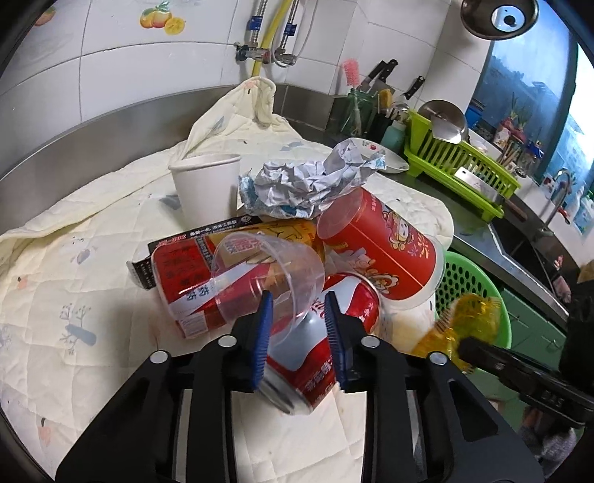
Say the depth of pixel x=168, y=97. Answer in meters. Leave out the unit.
0.299
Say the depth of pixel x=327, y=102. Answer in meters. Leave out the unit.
0.622
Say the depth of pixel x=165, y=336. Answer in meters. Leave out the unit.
0.154
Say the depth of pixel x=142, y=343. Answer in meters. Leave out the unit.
0.142
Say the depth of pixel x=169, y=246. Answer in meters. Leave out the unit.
0.143
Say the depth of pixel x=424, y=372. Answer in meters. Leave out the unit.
0.061
